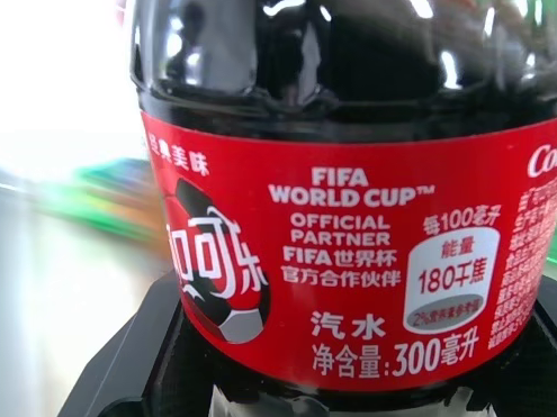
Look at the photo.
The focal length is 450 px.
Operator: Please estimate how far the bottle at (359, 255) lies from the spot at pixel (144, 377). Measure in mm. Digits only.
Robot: 35
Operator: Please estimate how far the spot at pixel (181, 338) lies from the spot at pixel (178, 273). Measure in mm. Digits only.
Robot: 11
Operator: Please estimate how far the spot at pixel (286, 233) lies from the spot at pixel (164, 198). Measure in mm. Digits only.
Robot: 20
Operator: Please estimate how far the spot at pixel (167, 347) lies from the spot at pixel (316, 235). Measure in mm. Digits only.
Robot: 31
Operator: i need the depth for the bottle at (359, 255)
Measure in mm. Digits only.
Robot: 51
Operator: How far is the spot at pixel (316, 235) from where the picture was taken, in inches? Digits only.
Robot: 2.0
